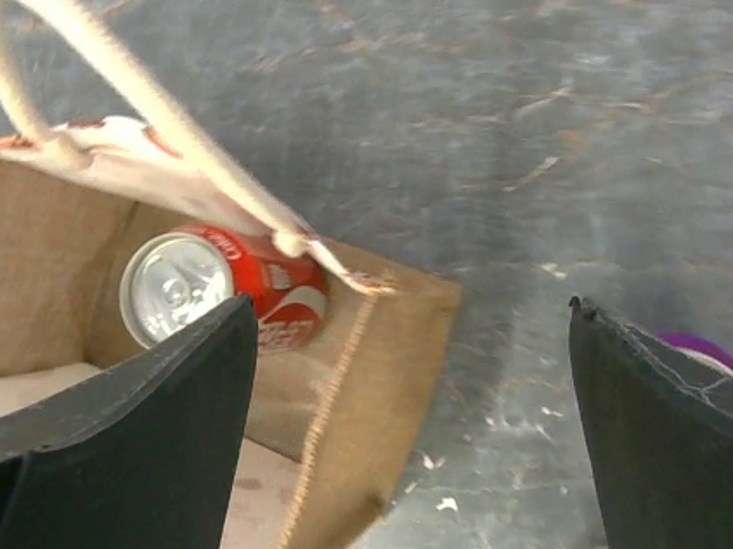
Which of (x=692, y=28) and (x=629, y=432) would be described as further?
(x=692, y=28)

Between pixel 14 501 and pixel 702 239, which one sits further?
pixel 702 239

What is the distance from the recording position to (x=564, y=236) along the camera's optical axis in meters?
0.368

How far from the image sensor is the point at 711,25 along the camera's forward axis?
0.351m

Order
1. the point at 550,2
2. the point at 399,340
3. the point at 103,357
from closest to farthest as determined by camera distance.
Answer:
1. the point at 399,340
2. the point at 550,2
3. the point at 103,357

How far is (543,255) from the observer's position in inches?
14.60

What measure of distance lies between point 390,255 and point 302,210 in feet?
0.202

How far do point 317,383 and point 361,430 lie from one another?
0.400 ft

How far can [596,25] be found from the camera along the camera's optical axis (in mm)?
368

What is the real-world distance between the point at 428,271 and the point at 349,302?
0.050 m

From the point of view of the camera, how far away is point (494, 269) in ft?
1.239

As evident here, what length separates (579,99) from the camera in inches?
14.53

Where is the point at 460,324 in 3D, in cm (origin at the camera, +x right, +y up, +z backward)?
(5.3, -2.8, -38.0)

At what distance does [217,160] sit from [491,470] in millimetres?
250

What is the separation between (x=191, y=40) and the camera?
438 millimetres

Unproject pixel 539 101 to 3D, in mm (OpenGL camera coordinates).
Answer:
(99, 99, -375)

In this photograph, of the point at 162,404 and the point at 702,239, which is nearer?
the point at 162,404

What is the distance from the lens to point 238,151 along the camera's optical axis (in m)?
0.425

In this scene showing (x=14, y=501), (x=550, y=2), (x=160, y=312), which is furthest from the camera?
(x=550, y=2)

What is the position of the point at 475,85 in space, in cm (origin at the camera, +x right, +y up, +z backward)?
(6.4, 11.0, -38.6)

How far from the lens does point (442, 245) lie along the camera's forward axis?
387 mm

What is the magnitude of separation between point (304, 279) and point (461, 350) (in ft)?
0.320

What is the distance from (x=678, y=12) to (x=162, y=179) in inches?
11.51
